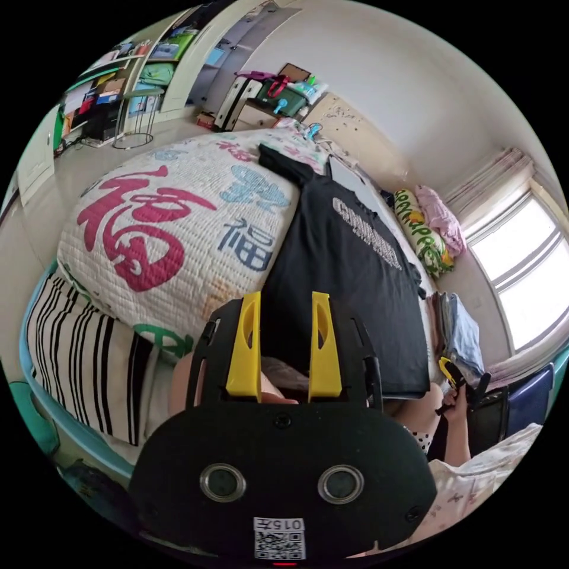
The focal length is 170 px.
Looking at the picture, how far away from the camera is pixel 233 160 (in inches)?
15.63

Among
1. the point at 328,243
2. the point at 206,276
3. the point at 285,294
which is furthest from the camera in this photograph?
the point at 328,243

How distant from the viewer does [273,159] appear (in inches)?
18.87

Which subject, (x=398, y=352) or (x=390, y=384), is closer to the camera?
(x=390, y=384)

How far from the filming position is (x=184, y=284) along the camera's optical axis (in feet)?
0.71

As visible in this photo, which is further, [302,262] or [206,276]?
[302,262]

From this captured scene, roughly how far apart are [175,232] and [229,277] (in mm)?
111

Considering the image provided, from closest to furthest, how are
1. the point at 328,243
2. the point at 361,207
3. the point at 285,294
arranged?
the point at 285,294, the point at 328,243, the point at 361,207

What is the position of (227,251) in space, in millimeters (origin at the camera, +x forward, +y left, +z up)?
(248, 95, 60)

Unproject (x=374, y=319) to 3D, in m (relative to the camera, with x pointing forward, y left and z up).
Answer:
(0.376, -0.216, -0.074)

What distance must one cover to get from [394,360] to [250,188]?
0.59 meters

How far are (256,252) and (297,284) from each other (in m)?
0.09

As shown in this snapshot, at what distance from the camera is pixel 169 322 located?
242 millimetres

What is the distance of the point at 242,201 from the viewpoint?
33.7 centimetres

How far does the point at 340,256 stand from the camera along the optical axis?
41.6 centimetres

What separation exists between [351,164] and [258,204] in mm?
2207

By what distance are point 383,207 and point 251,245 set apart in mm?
1887

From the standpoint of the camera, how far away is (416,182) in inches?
73.56

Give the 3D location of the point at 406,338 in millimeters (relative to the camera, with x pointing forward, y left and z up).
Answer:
(444, -388, -158)

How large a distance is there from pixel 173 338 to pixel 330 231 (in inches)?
18.48

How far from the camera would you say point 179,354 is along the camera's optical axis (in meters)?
0.28

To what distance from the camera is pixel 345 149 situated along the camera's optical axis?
185.9 centimetres
